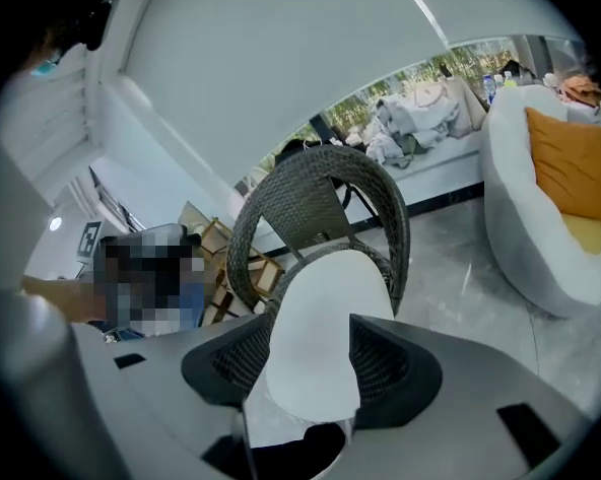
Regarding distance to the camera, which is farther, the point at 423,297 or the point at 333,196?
the point at 423,297

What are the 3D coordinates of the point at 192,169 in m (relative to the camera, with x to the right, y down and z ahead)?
(-0.852, -0.552, 1.017)

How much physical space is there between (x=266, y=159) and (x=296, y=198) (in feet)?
2.422

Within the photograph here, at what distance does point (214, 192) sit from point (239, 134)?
0.498 m

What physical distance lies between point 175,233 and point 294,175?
366 mm

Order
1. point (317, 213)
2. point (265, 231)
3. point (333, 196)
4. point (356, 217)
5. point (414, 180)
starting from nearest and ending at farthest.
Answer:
point (333, 196) < point (317, 213) < point (414, 180) < point (356, 217) < point (265, 231)

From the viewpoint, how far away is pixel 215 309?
141.4 cm

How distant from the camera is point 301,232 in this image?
53.9 cm

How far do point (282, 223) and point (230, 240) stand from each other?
196 mm

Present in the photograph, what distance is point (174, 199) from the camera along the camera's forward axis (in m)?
1.288

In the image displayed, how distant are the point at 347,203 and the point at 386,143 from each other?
1.108 feet

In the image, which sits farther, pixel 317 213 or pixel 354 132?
pixel 354 132

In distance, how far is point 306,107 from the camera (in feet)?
2.231

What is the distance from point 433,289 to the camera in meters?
0.477

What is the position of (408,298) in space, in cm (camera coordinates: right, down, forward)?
(44.8, 24.5, 52.8)

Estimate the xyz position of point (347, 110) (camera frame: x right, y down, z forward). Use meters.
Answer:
(0.286, -0.821, 0.773)

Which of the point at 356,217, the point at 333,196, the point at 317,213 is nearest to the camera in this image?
the point at 333,196

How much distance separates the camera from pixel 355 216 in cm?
88.1

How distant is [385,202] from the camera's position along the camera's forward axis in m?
0.233

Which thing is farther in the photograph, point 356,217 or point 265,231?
point 265,231

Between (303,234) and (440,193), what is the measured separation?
2.464 feet

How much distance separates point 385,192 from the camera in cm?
22.5

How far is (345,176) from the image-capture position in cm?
32.9
